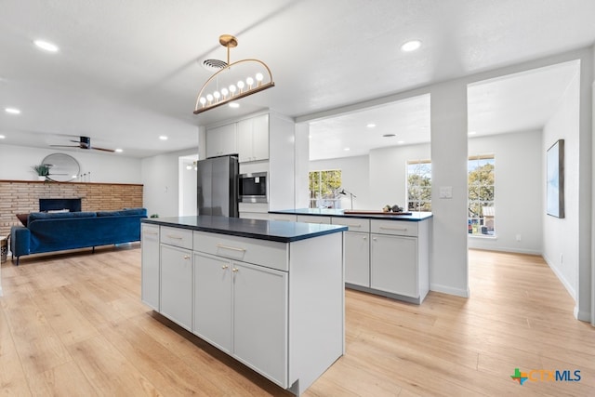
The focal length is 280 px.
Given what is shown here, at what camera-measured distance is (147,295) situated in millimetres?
2488

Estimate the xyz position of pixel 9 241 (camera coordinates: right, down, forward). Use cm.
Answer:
(-496, 74, 478)

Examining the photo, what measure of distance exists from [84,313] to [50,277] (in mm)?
1716

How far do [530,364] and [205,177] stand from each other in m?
4.47

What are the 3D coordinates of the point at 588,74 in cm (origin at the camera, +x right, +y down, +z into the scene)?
(246, -105, 234)

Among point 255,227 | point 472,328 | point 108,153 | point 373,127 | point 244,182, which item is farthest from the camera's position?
point 108,153

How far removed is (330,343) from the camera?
1.75 m

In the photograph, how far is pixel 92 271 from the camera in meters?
4.00

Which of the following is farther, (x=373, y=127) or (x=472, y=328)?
(x=373, y=127)

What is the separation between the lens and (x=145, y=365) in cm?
177

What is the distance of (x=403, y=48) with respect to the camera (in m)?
2.36

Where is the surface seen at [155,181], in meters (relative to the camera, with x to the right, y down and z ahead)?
(-4.37, -0.52, 8.54)

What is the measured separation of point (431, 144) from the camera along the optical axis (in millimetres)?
3117

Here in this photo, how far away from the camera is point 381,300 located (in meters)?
2.85

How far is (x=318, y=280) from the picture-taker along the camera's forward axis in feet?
5.39

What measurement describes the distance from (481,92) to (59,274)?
6.04m

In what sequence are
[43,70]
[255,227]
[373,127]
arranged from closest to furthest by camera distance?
[255,227]
[43,70]
[373,127]

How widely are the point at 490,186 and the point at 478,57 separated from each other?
411 cm

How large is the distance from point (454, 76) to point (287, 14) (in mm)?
1967

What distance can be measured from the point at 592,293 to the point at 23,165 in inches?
417

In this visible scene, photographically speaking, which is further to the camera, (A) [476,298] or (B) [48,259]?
(B) [48,259]

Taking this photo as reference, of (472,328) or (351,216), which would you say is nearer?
(472,328)

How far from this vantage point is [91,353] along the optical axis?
1899mm
